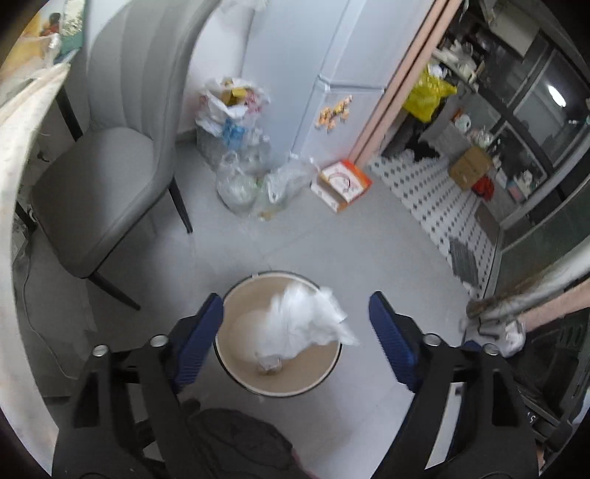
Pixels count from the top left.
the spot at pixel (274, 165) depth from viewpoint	40 inches
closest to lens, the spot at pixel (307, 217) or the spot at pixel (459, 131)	the spot at pixel (307, 217)
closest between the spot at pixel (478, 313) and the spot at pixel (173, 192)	the spot at pixel (173, 192)
